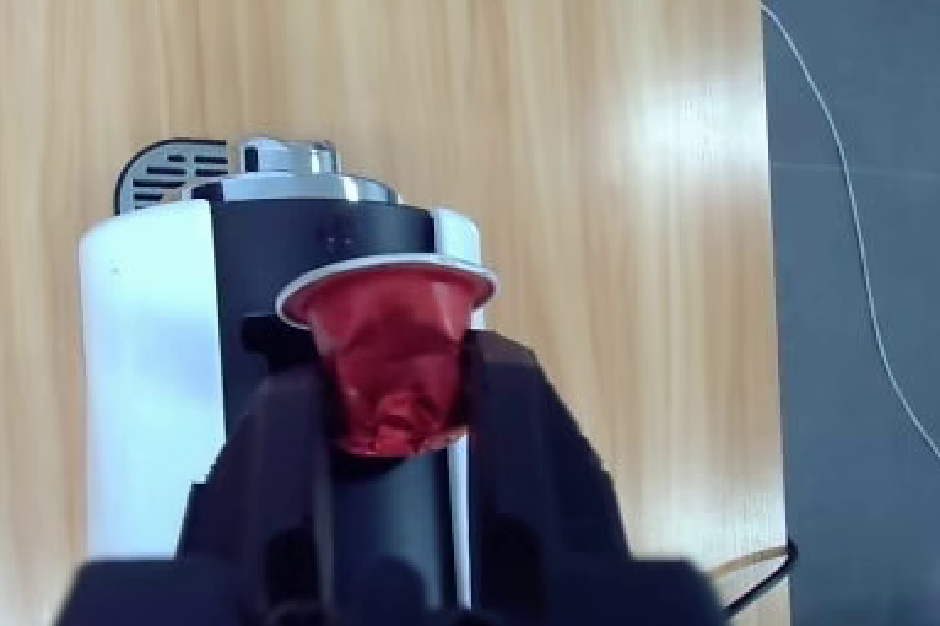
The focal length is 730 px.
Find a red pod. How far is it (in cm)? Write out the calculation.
Pixel: (391, 317)
Edges: (386, 256), (386, 455)
Size in pixels = 455 − 256 = 199 px
True size ≈ 3.2 cm
Distance = focal length × true size / size in pixels = 730 × 3.2 / 199 = 11.7 cm
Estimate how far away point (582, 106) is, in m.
0.430
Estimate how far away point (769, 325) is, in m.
0.479
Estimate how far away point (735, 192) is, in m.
0.469
